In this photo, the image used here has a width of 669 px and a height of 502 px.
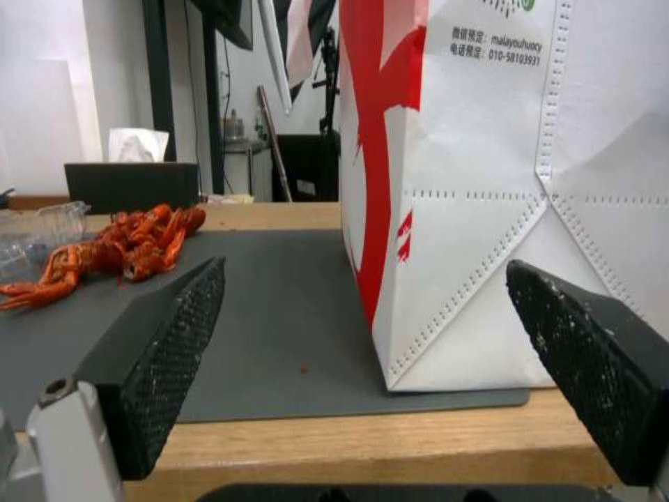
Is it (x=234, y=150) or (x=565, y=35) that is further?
(x=234, y=150)

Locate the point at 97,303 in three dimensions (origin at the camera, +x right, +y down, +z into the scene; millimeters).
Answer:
(-245, 38, 340)

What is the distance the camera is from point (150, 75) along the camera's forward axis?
0.873 metres

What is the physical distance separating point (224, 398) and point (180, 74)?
1096 mm

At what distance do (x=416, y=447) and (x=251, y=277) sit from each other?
0.852ft

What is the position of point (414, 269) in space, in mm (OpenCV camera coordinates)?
(44, 7, 196)

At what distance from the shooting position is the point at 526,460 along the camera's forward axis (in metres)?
0.181

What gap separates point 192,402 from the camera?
0.206 m

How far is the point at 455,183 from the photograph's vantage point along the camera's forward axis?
188 mm

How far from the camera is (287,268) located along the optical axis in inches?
16.29

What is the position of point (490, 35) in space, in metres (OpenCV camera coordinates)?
(0.079, -0.085, 0.174)

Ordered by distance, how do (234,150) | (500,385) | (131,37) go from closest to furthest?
(500,385), (131,37), (234,150)

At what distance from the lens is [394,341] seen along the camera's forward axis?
20.4 centimetres

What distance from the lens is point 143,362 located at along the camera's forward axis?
7.4cm

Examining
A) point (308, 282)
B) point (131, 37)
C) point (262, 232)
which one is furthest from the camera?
point (131, 37)

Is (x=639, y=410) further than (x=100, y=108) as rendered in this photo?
No

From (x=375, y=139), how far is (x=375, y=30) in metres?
0.054

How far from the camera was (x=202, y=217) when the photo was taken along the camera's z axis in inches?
22.02

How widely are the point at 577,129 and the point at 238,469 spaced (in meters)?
0.228

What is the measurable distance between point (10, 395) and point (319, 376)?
20.8cm

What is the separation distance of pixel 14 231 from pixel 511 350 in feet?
1.776

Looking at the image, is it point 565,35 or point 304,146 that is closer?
point 565,35

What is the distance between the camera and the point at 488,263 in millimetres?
200
